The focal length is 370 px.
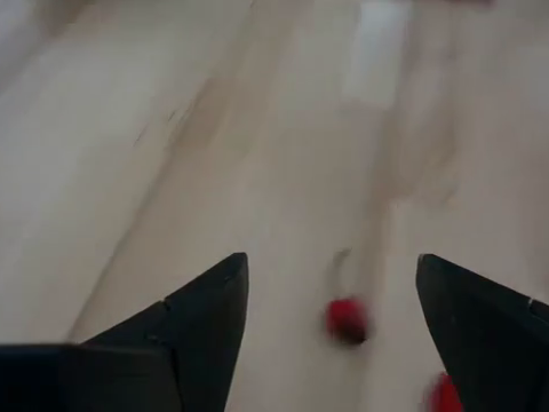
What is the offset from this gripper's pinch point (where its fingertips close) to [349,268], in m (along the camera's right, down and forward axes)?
(0.024, 0.014, 0.094)

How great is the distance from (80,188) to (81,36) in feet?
0.429

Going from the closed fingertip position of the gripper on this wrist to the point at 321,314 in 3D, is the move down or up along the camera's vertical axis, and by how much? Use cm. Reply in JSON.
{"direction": "down", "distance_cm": 3.5}

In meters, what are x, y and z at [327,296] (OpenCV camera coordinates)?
(0.028, 0.048, 0.193)

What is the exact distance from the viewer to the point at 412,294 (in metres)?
0.198

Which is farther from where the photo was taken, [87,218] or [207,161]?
[207,161]

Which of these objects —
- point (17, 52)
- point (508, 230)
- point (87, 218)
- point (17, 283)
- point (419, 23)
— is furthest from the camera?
point (419, 23)

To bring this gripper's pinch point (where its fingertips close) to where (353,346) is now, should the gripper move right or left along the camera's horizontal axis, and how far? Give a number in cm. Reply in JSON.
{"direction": "right", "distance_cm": 2.2}

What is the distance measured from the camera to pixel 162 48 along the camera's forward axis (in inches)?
10.82

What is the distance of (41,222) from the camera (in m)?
0.198

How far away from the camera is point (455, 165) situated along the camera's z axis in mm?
250

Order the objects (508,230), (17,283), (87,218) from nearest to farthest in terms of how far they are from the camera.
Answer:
(17,283) → (87,218) → (508,230)

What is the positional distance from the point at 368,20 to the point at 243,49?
0.126m

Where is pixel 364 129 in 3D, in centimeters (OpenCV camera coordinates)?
(6.3, -5.3, 25.7)

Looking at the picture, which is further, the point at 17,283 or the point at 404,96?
the point at 404,96

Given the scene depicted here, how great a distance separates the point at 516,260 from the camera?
217 mm

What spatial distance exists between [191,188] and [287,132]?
0.245 ft

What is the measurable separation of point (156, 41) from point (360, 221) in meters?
0.198

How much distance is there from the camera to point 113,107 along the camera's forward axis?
0.242 metres

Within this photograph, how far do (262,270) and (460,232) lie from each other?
126mm

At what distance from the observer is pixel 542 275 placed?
8.41 inches

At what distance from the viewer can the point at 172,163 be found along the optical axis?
22.5 cm

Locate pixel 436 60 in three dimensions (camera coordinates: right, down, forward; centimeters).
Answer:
(13.9, -12.5, 30.9)

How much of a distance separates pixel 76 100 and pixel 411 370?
25.1cm

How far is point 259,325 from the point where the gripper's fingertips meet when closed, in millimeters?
87

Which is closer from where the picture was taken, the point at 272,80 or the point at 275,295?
the point at 275,295

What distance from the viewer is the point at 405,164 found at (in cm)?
24.5
